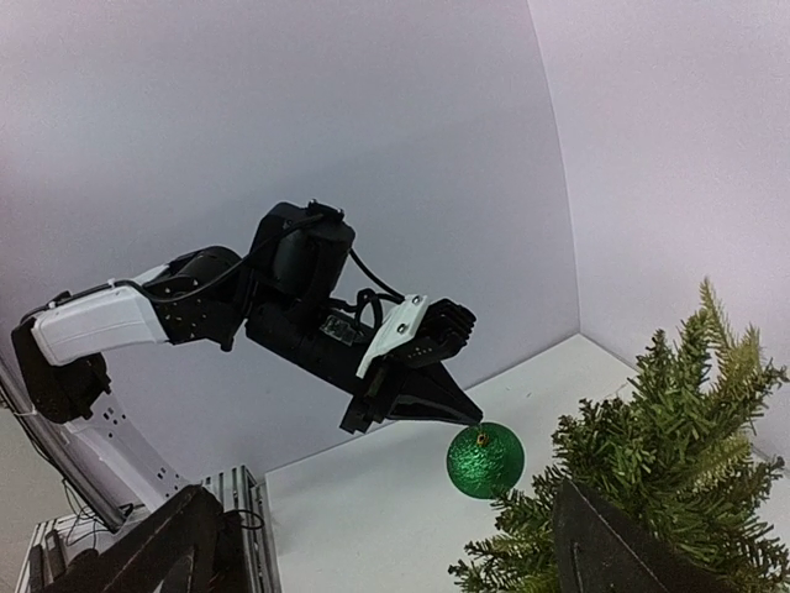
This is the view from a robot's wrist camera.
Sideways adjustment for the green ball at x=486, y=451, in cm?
8.7 cm right.
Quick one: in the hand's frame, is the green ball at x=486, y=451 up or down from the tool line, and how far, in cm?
17.6 cm down.
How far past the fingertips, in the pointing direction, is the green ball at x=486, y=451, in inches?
7.1 in.
